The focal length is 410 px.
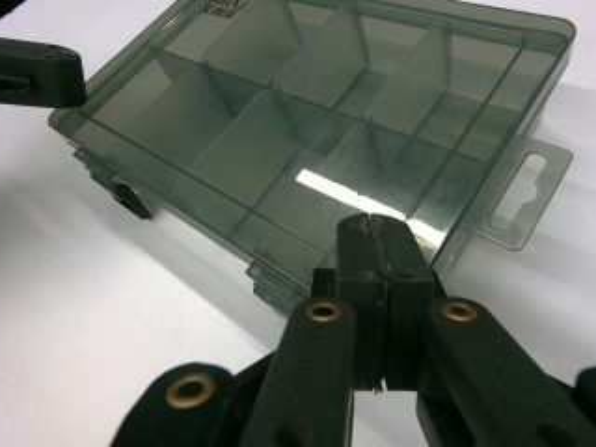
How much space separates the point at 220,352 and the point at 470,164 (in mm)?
119

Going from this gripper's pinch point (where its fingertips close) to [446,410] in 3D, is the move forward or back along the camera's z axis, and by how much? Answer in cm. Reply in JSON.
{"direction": "back", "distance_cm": 5.0}

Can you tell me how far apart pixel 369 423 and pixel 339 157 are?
93mm

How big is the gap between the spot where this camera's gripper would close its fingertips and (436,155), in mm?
43

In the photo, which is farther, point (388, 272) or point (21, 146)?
point (21, 146)

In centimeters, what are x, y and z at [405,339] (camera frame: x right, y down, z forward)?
(2.0, 2.1, 7.2)

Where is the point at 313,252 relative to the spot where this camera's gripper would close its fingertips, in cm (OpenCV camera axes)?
(-1.4, 0.2, 1.2)

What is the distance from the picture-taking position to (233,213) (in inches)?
5.55

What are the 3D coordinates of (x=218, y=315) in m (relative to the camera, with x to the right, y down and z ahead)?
(-0.033, 0.039, 0.176)

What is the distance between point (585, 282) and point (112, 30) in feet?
1.201

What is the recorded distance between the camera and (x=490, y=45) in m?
0.160

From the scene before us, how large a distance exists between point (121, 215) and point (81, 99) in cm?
6.1

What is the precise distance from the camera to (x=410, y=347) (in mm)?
73

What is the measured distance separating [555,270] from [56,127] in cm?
22.7

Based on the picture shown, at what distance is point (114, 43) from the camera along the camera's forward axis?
0.325 m

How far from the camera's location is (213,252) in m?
0.194

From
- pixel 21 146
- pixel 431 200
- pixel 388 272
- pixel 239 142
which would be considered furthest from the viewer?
pixel 21 146

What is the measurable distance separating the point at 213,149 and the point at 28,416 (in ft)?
0.453

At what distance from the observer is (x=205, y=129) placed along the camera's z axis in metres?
0.216

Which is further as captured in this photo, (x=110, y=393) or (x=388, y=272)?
(x=110, y=393)

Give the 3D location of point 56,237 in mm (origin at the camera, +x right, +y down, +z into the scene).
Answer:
(-131, 8, 233)

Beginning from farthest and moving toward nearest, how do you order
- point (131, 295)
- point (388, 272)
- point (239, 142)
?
point (131, 295) → point (239, 142) → point (388, 272)

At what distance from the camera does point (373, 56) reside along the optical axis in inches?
8.42

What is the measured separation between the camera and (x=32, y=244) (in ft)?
0.777

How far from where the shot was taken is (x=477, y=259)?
151 mm

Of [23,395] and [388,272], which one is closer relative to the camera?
[388,272]

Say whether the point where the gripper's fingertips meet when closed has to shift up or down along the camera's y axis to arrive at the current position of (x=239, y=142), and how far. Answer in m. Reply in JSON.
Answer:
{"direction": "up", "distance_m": 0.040}
